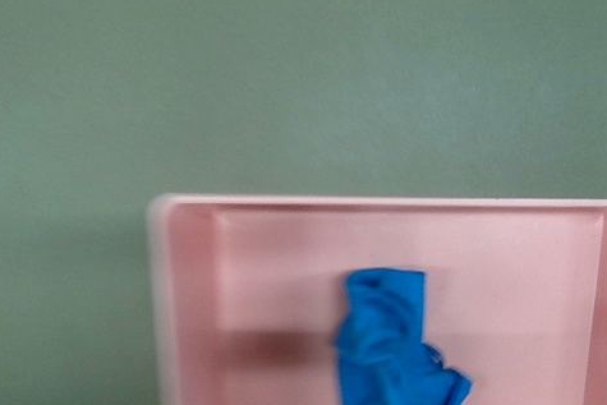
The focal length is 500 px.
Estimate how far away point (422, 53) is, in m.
0.35
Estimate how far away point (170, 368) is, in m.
0.31
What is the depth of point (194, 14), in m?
0.34
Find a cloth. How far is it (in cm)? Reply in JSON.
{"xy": [392, 371], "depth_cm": 33.9}
